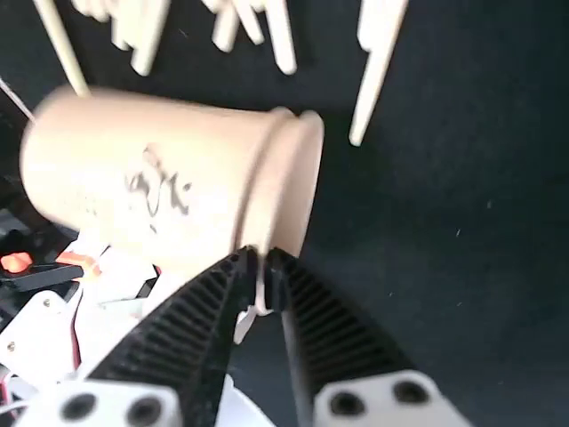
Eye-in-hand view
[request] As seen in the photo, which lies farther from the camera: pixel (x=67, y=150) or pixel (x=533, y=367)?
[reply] Pixel (x=533, y=367).
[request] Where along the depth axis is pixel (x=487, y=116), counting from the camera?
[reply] 153mm.
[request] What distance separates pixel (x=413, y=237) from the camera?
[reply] 195mm.
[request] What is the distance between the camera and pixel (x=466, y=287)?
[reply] 210mm.
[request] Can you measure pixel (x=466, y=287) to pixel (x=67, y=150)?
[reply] 195mm.
